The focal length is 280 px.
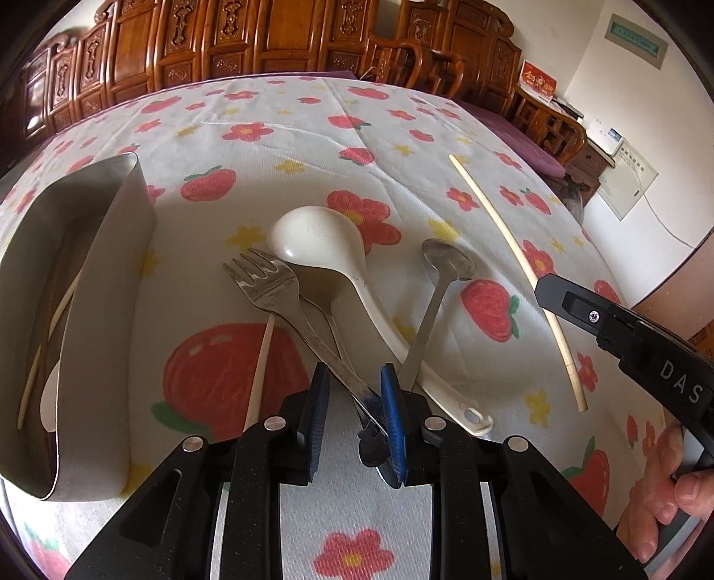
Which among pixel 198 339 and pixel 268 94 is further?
pixel 268 94

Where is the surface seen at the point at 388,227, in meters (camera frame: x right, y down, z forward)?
(0.023, -0.055, 0.194)

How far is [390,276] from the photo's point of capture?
170 mm

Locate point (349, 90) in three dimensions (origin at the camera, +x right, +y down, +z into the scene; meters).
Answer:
(-0.013, -0.384, 0.384)

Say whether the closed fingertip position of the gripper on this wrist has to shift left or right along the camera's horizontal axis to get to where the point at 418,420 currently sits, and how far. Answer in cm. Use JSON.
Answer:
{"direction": "right", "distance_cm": 2.0}

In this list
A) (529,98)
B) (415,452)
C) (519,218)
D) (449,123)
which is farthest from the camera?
(529,98)

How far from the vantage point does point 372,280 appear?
165 mm

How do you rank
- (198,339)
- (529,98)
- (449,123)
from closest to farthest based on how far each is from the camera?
1. (198,339)
2. (449,123)
3. (529,98)

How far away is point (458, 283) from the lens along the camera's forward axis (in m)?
0.179

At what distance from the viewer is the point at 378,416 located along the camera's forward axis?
0.366 ft

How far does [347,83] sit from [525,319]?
1.744ft

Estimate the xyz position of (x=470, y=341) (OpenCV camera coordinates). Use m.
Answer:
(0.069, 0.023, 0.156)

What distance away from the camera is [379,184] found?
0.728ft

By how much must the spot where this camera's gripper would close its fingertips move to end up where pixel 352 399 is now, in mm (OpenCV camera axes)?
(-2, 11, -5)

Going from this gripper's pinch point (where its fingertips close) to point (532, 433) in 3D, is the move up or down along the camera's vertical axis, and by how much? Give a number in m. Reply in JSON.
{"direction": "down", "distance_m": 0.046}

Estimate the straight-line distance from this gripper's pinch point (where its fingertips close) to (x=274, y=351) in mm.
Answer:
42

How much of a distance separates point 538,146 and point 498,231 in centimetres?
121.1

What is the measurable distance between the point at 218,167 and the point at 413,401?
238 millimetres

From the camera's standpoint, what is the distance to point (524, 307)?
0.597 ft

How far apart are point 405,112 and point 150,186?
377mm

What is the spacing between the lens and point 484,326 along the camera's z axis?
16.4 centimetres

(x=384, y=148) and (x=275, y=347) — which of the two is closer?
(x=275, y=347)

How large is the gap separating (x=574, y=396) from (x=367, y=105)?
45.2 centimetres

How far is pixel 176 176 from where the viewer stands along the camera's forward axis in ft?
0.614

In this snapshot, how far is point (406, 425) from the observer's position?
0.259ft

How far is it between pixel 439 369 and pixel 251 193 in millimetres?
181

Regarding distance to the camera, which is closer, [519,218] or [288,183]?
[288,183]
